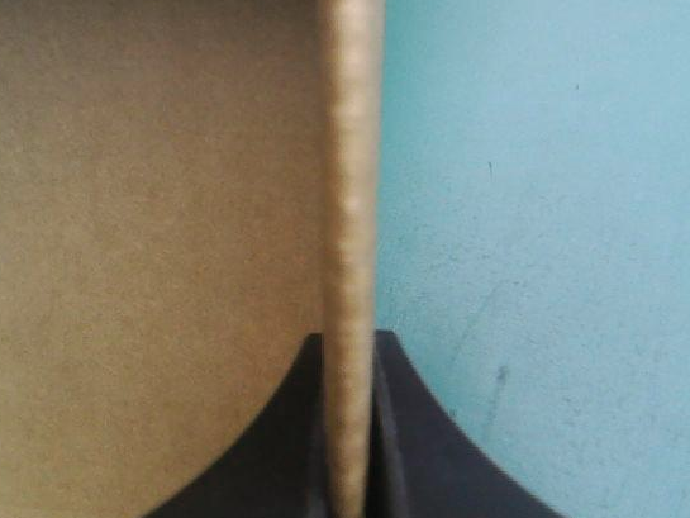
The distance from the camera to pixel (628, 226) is 41.1 centimeters.
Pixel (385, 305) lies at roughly 42.2 centimeters from the camera.
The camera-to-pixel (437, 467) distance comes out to 7.7 centimeters.
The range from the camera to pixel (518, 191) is 43.1 centimeters.
